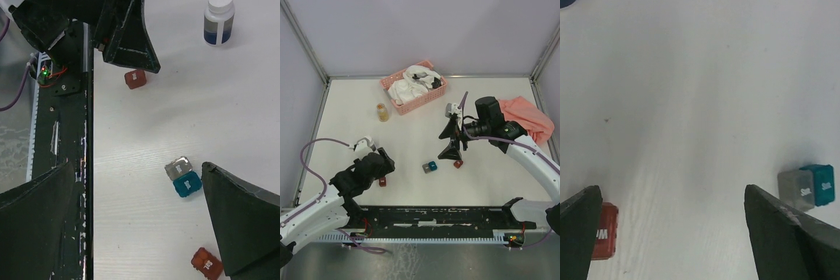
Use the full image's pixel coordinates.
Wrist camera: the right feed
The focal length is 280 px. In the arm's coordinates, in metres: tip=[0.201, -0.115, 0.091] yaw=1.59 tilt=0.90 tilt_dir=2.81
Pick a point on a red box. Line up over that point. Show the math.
Red box: at (606, 233)
Where the gripper would land: (631, 175)
Gap right in the picture ≈ -0.024 m
Gap up in the picture ≈ -0.038 m
Picture right, in the arm's axes = (cos(yaw), sin(yaw)) = (cos(1.59), sin(1.59)) = (-0.019, 1.000)
Picture up, in the arm's axes = (-sin(yaw), cos(yaw)) = (-1.000, -0.019)
Move = gap right × picture right + gap up × picture up = -0.024 × (-0.019, 1.000) + (-0.038) × (-1.000, -0.019) = (0.038, -0.023) m
New position = tip + move = (0.201, -0.115) + (0.038, -0.023) = (0.239, -0.138) m
Distance to move = √(0.038² + (-0.023)²) = 0.044 m
Lined up before the move (within 0.02 m)? 0.044 ≥ 0.02, so no
